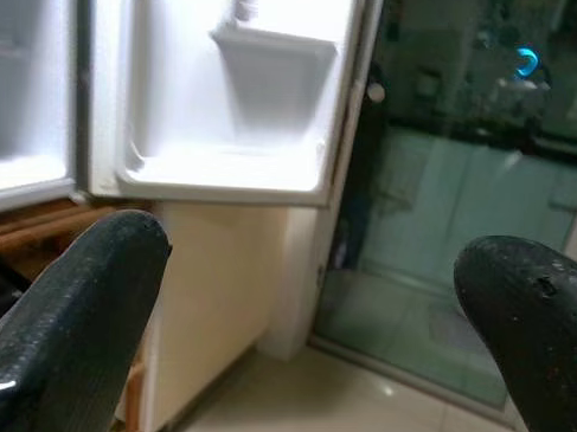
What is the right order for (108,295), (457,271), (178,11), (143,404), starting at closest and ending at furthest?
1. (108,295)
2. (457,271)
3. (178,11)
4. (143,404)

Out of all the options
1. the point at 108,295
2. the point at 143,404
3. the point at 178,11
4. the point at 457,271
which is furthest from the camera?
the point at 143,404

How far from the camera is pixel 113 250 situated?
0.078m

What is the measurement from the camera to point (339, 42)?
661mm

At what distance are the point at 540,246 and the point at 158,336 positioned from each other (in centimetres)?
87.4

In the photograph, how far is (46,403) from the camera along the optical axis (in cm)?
5.8

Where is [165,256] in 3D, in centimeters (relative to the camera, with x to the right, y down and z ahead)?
(-2.6, 0.9, 10.2)

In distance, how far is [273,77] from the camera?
67.3 centimetres

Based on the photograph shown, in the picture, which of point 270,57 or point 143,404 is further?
point 143,404

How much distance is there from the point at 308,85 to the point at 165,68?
0.201 meters

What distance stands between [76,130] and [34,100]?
0.085 meters

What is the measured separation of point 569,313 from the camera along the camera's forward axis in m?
0.069

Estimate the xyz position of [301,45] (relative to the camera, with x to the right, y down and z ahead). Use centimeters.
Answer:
(1.7, -23.4, 65.2)

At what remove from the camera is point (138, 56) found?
0.613 metres

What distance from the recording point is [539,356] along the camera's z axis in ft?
0.247

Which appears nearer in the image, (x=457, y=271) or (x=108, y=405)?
(x=108, y=405)

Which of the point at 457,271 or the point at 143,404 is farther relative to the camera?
the point at 143,404

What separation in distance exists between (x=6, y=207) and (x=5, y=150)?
0.579 ft

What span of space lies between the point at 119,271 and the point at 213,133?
0.625m

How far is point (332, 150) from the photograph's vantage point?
0.713 m

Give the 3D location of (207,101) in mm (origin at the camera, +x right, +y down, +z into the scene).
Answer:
(-113, -161, 664)

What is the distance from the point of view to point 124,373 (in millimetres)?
83

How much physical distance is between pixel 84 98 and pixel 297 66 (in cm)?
29.9
